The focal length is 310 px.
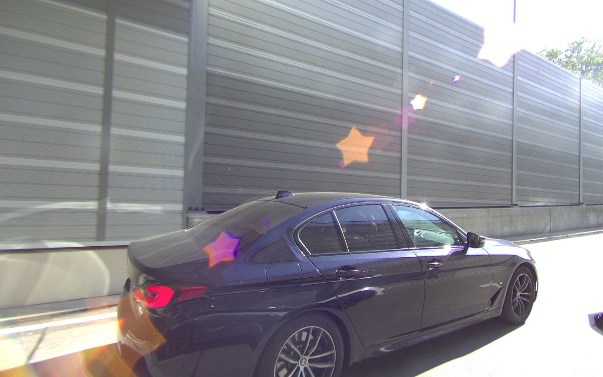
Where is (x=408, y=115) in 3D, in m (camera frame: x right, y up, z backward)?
(2.62, 1.80, -7.75)

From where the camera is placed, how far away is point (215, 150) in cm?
537

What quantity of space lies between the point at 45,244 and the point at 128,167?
1332 mm

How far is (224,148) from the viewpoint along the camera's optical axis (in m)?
5.48

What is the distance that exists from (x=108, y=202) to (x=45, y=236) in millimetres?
790

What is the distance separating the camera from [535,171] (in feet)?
35.7

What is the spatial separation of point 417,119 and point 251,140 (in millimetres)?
4529

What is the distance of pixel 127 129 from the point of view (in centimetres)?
436

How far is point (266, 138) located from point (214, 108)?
1.08 metres

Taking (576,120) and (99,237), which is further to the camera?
(576,120)

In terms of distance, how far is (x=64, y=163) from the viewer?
403 cm

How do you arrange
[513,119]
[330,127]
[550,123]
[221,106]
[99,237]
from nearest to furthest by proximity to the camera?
[99,237] < [221,106] < [330,127] < [513,119] < [550,123]

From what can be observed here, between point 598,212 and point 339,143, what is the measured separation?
1363 centimetres

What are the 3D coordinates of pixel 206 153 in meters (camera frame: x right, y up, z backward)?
(-1.67, 0.61, -5.29)

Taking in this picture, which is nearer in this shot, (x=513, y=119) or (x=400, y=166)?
(x=400, y=166)

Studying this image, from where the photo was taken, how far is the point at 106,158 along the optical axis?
4256 mm

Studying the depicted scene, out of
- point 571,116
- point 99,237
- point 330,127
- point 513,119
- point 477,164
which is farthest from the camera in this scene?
point 571,116

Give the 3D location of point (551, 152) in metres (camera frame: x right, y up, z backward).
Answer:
(9.20, 1.37, -11.51)

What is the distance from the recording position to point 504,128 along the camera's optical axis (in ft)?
32.5

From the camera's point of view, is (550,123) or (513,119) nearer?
(513,119)

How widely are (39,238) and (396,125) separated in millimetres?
7026

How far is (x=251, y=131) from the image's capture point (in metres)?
5.67

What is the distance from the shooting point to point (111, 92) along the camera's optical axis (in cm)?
428
